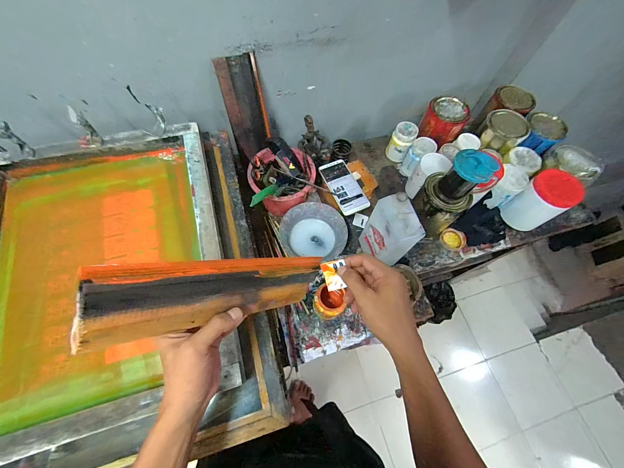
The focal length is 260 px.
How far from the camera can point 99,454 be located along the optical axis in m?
0.45

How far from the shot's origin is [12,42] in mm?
470

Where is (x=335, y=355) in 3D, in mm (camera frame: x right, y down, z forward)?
(110, 575, 1250)

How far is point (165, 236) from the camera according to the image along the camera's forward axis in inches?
19.48

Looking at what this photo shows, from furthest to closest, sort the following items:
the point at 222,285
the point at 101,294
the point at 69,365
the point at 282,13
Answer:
the point at 282,13, the point at 69,365, the point at 222,285, the point at 101,294

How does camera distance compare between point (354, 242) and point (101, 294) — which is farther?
point (354, 242)

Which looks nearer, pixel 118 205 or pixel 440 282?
pixel 118 205

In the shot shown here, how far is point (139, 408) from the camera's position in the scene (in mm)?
364

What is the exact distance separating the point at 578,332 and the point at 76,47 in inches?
84.77

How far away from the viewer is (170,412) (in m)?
0.27

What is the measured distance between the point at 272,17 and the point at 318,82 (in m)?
0.19

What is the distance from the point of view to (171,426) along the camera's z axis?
0.886 ft

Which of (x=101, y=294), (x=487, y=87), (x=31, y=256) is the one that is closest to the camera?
(x=101, y=294)

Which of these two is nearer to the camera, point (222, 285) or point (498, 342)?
point (222, 285)

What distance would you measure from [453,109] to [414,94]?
0.20 meters

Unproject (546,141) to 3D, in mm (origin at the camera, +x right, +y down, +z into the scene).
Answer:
(607, -240, 686)

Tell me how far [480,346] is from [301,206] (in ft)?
4.13

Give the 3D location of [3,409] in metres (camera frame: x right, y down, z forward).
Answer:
(-0.452, 0.257, 0.388)

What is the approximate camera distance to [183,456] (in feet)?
0.91

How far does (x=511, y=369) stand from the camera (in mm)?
1261

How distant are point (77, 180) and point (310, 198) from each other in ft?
1.66

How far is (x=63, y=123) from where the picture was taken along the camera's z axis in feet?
2.00

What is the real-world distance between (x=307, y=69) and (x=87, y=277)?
656mm
